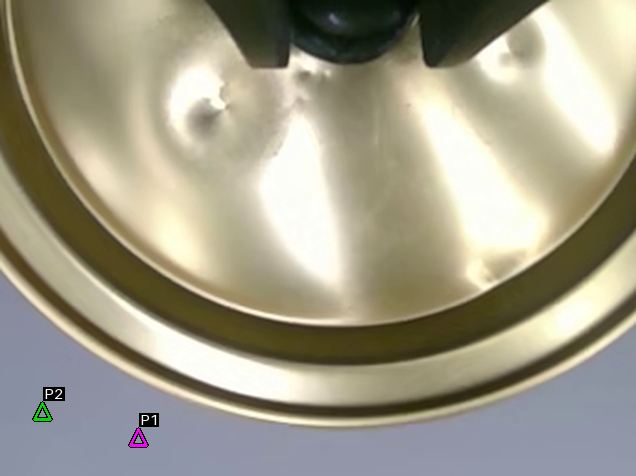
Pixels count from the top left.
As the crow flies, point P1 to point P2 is 5.0 centimetres.
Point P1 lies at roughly 30.0 centimetres from the camera.
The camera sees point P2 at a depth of 31.4 centimetres.
